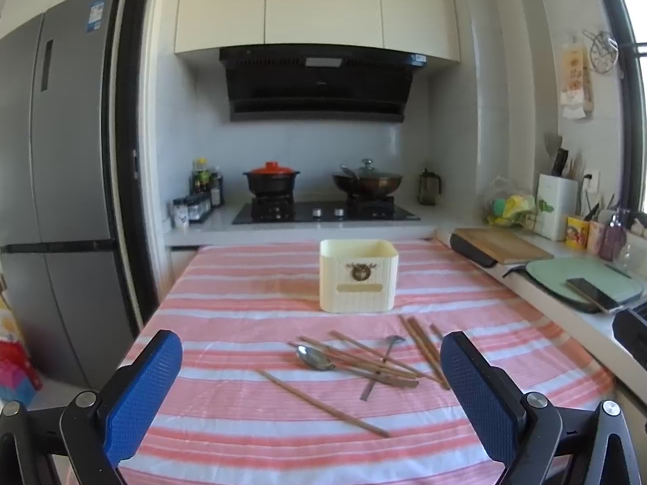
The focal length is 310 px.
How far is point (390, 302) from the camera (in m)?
0.64
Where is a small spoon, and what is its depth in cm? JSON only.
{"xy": [313, 357], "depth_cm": 47.8}
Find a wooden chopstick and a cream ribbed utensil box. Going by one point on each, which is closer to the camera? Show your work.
Wooden chopstick: at (338, 414), depth ≈ 37.4 cm
Cream ribbed utensil box: at (357, 269), depth ≈ 61.1 cm
Comparison: 37.4 < 61.1
Answer: wooden chopstick
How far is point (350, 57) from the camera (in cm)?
110.8
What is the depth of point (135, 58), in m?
0.78
